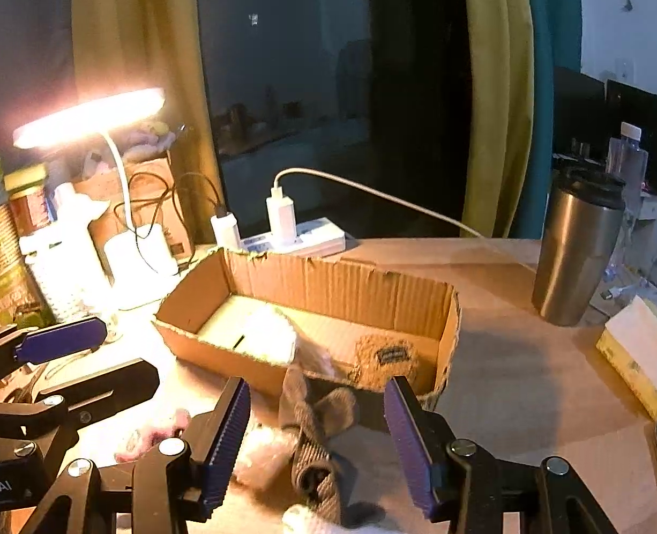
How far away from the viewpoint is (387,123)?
869 mm

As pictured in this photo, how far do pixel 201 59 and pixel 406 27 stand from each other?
65.4 centimetres

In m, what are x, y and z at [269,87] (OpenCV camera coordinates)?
(-0.140, -0.449, 0.724)

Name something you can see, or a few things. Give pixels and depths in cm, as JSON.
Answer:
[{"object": "open cardboard box", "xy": [375, 279], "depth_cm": 30.5}, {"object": "steel tumbler", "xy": [574, 252], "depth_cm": 26.1}, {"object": "white soft wad", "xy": [271, 335], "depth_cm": 23.5}, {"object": "grey sock", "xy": [322, 440], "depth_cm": 18.1}]

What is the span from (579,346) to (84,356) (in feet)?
1.87

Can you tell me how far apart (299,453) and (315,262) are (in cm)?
18.3

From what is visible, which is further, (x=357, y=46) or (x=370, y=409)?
(x=357, y=46)

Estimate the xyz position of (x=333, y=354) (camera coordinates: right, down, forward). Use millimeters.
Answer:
(5, 82, 304)

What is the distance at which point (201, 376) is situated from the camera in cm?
29.0

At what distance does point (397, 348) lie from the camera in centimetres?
26.1

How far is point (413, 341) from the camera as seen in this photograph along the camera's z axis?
0.31 metres

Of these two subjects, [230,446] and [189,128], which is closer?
[230,446]

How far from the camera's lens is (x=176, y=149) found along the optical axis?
1.561ft

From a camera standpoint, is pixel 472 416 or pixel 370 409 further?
pixel 472 416

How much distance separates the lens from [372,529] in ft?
0.53

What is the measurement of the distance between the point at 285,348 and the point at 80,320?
0.14 meters

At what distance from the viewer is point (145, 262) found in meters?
0.40

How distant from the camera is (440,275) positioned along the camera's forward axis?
40.5 centimetres
